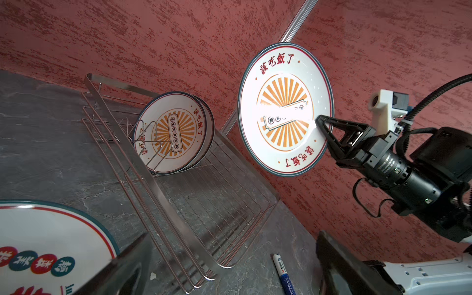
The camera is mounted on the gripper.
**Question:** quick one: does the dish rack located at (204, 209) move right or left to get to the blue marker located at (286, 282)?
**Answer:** Right

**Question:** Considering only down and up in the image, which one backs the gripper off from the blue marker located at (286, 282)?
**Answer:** Up

